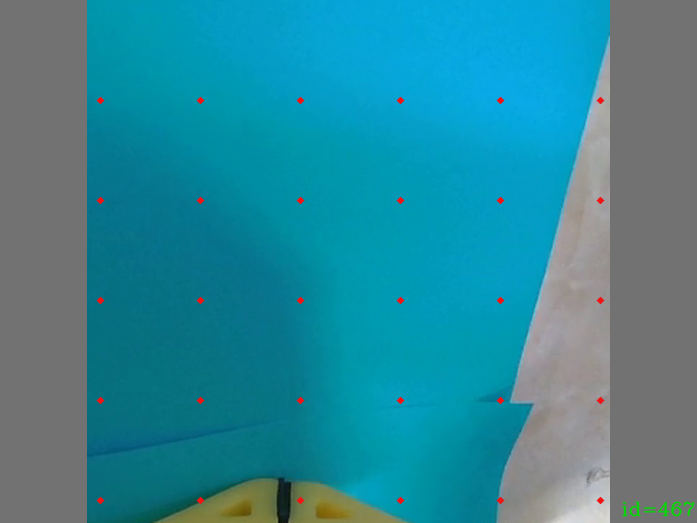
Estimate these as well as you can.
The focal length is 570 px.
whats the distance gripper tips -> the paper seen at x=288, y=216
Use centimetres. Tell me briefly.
The paper seen at x=288, y=216 is located 4.9cm from the end effector's fingertips.
